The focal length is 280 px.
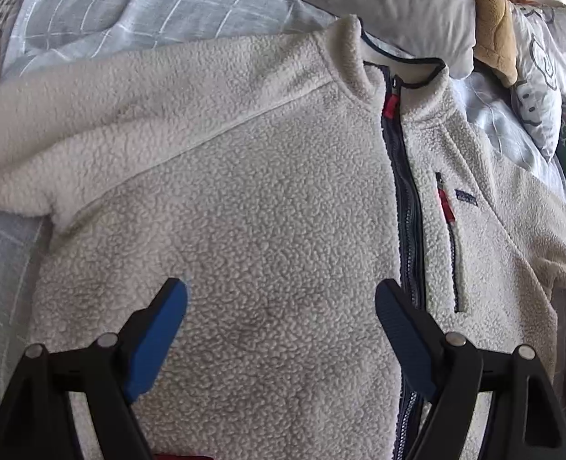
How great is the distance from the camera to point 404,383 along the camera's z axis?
172 millimetres

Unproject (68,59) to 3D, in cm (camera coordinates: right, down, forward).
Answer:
(-25.1, -19.2, 20.8)

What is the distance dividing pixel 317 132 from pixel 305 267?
125 mm

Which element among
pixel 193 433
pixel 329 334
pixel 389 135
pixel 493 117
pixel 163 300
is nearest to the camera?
pixel 163 300

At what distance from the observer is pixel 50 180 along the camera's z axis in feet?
0.429

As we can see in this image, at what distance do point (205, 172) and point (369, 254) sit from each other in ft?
0.448

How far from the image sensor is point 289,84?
0.844 ft

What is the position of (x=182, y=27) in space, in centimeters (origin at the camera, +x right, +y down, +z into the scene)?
(-11.7, -23.3, 25.1)

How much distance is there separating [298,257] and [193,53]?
0.226 meters

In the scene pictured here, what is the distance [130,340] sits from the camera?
0.234 feet

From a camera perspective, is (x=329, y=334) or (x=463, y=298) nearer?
(x=329, y=334)

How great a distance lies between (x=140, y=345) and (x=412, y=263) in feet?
0.697

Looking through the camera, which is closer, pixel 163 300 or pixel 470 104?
pixel 163 300

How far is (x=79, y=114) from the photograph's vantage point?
0.625ft

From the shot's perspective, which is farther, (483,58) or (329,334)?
(483,58)

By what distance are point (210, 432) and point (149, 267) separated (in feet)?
0.352

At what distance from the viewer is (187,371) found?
5.56 inches

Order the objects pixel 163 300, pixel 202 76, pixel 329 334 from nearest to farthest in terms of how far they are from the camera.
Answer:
pixel 163 300 → pixel 329 334 → pixel 202 76

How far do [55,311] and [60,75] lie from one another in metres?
0.239

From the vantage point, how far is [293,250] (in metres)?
0.191

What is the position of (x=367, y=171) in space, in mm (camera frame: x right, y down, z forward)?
(75, -51, 238)

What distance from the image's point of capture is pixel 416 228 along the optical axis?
0.763 ft

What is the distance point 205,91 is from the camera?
0.227 m
